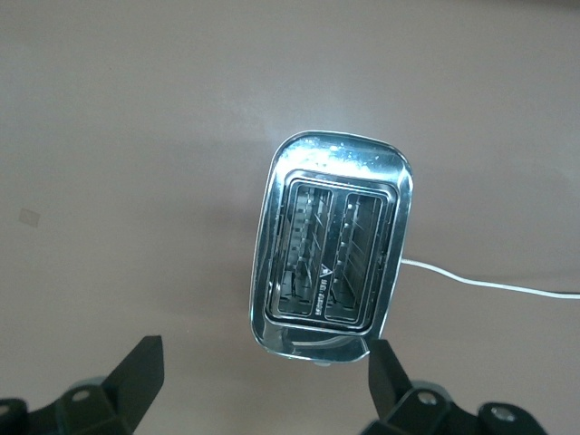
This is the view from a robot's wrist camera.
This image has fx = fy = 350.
[request] Judging by the image, how wide do you think the toaster at x=331, y=246 is?
[reply] 155 mm
[request] Measure longest side of the toaster at x=331, y=246.
[reply] 249 mm
